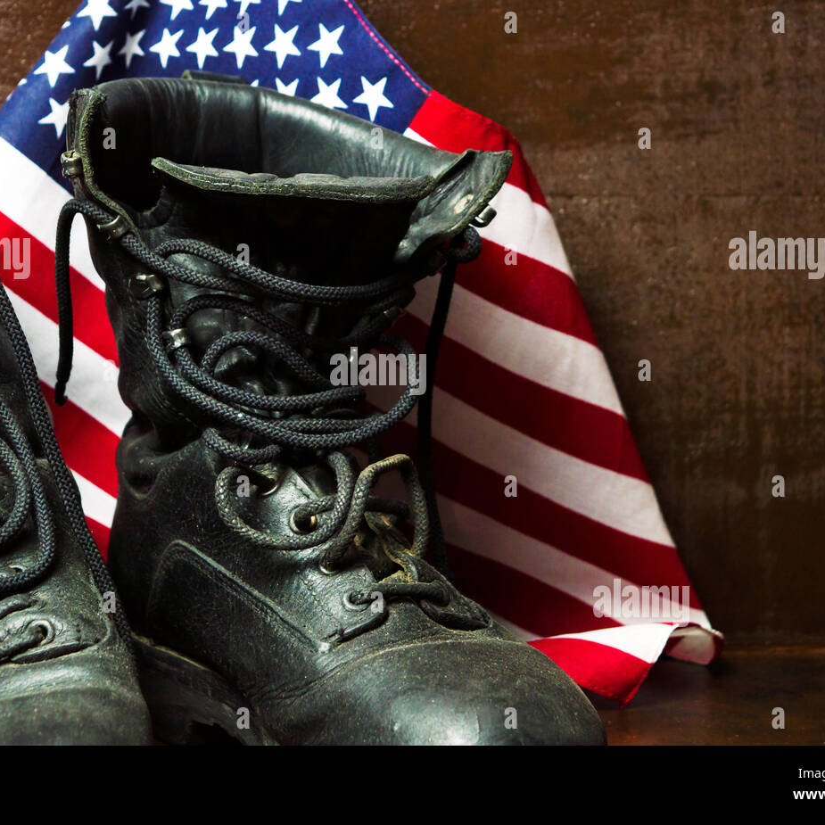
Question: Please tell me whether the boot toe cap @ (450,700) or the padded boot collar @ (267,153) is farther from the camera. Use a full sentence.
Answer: When the boot toe cap @ (450,700) and the padded boot collar @ (267,153) are compared by camera distance, the farther is the padded boot collar.

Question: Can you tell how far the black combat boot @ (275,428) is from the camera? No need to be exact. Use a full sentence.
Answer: The z-distance from the camera to the black combat boot @ (275,428) is 57 centimeters.

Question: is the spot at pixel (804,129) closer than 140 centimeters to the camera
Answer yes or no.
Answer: yes

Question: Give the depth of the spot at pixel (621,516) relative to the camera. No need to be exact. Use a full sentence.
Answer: Relative to the camera, the spot at pixel (621,516) sits at a depth of 75 centimeters.

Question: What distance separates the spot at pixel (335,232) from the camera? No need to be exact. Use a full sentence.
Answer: The picture puts the spot at pixel (335,232) at a depth of 58 centimeters.

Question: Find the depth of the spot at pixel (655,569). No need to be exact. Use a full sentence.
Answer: From the lens, the spot at pixel (655,569) is about 75 centimeters away.

